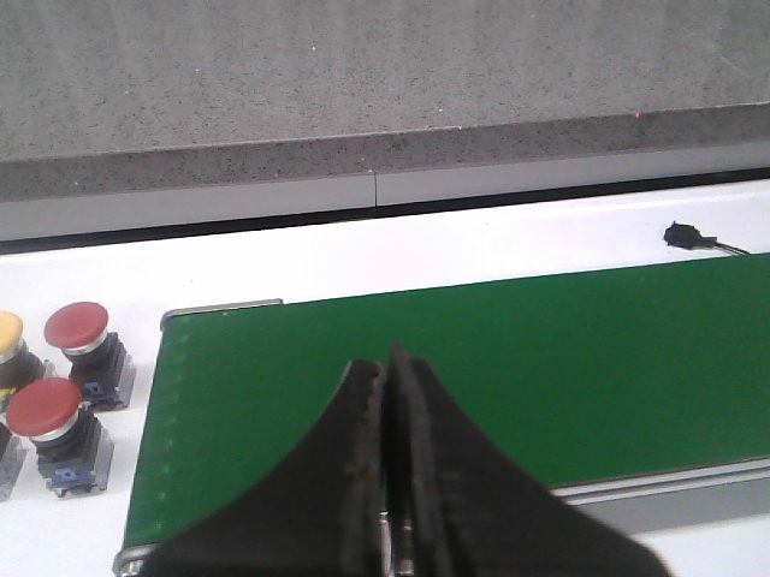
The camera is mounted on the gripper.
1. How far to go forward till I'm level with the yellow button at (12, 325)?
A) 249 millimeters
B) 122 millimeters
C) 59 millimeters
A)
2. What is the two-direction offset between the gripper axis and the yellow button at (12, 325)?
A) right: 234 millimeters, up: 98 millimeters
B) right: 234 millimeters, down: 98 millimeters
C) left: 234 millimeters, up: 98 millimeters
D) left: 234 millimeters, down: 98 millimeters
D)
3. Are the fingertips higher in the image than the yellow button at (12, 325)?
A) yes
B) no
B)
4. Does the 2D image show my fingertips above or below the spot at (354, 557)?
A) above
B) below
A)
